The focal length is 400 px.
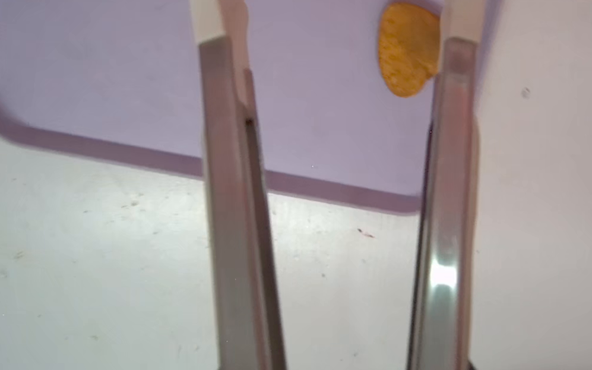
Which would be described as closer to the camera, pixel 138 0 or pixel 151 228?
pixel 138 0

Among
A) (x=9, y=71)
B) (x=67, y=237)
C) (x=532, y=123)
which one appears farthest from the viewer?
(x=67, y=237)

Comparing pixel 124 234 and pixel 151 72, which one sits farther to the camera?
pixel 124 234

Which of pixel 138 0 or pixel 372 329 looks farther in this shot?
pixel 372 329

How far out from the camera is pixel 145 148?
0.283 meters

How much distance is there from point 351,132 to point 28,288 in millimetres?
258

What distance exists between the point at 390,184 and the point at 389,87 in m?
0.065

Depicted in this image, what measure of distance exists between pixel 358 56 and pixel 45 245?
9.98 inches

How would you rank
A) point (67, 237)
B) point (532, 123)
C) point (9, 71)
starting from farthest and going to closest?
point (67, 237), point (9, 71), point (532, 123)

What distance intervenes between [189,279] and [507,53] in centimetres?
26.7

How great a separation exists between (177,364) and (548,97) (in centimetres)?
32.7

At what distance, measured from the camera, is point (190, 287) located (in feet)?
1.041

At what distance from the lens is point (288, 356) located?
327 millimetres

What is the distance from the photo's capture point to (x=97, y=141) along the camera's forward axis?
285 mm

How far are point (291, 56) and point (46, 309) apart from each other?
25.3cm

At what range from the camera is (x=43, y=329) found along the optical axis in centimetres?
34.2

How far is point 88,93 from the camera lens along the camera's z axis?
27.5cm

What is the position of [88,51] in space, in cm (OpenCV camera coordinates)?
(-13.0, -8.1, 26.5)

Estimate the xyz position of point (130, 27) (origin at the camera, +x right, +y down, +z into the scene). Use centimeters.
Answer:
(-10.2, -9.4, 25.7)

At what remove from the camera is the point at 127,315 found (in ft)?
1.085

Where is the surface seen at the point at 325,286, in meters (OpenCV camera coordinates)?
(0.024, 0.068, 0.305)

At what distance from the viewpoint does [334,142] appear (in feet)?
0.875

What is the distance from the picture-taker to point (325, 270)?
0.300 m
